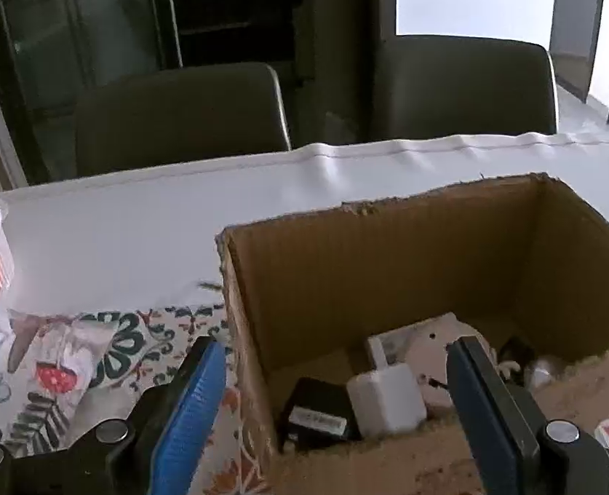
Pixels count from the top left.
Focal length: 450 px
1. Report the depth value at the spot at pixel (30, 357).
about 30.5 cm
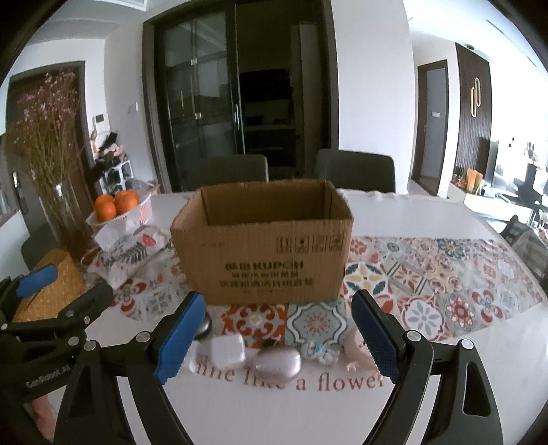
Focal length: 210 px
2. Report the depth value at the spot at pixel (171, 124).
about 150.3 cm
